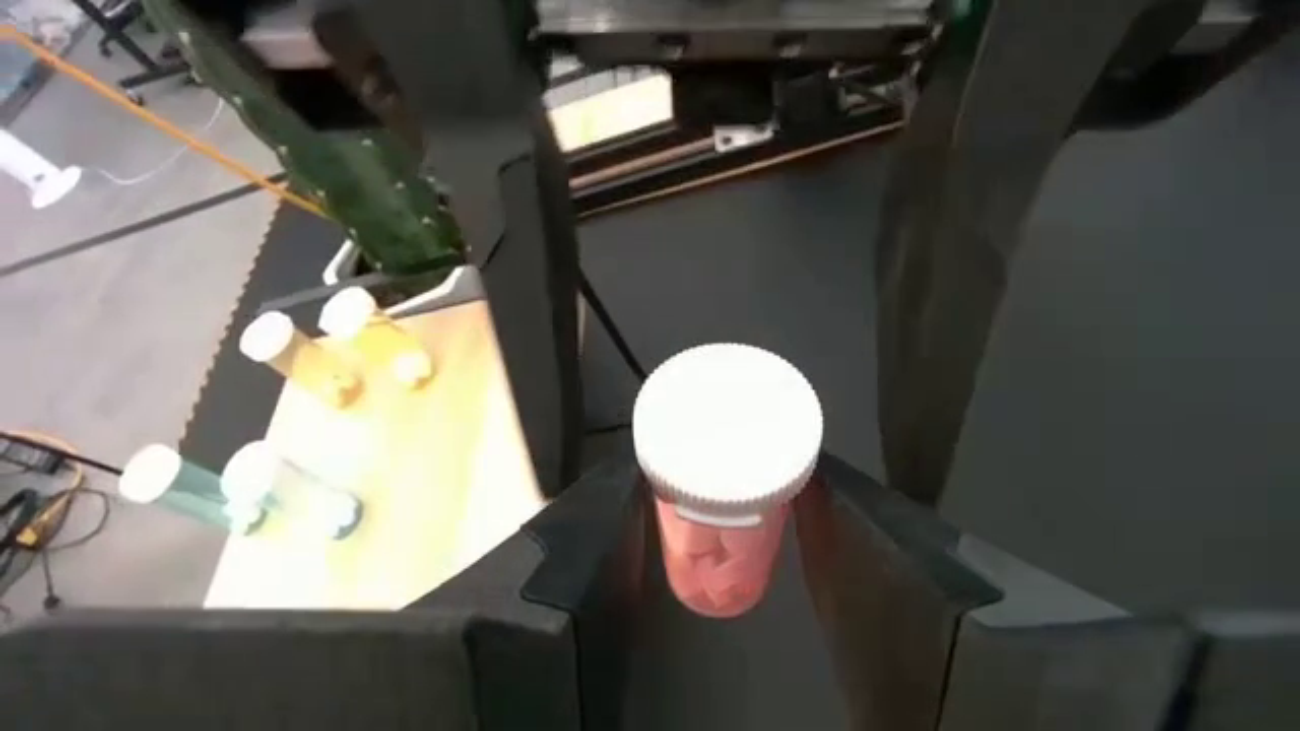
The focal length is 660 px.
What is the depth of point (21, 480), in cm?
216.8
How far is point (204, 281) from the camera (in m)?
2.445
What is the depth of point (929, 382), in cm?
9.5
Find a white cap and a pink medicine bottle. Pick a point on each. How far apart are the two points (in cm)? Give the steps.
White cap: pixel (151, 474), depth ~ 30.2 cm
Pink medicine bottle: pixel (728, 407), depth ~ 9.4 cm
Difference in the image plane ~ 24.8 cm
Depth difference = 30.2 - 9.4 = 20.8 cm
Straight-line distance = sqrt(difference in the image plane**2 + depth difference**2) = sqrt(24.8**2 + 20.8**2) = 32.4 cm
